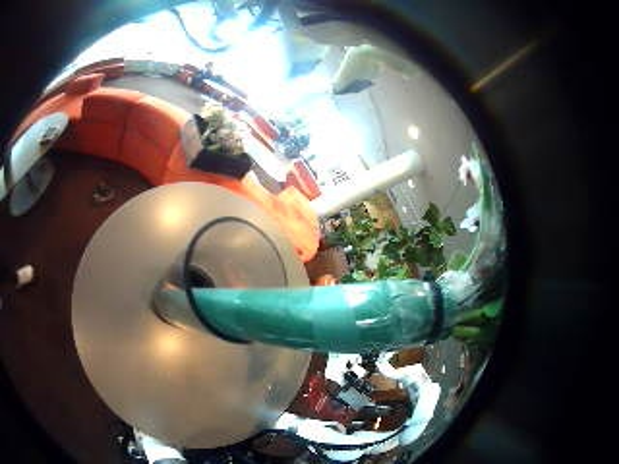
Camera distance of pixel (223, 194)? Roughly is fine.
Pixel (223, 194) sits about 53 cm away.

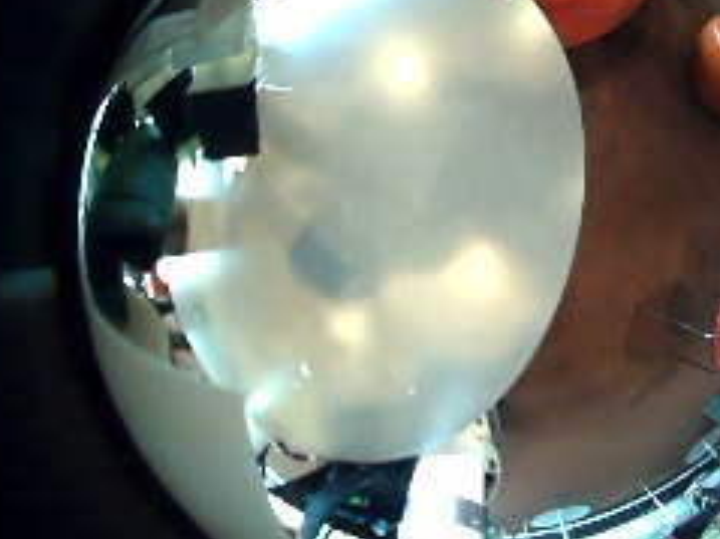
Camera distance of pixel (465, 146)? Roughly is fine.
Pixel (465, 146) sits about 15 cm away.

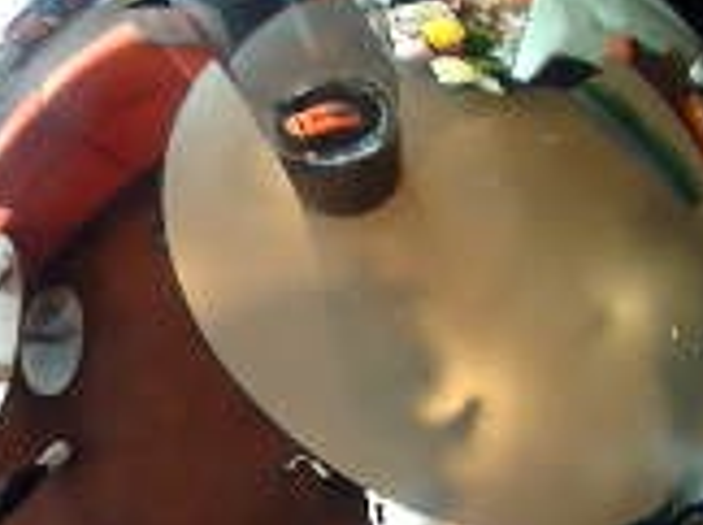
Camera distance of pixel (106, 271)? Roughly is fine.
Pixel (106, 271) sits about 158 cm away.

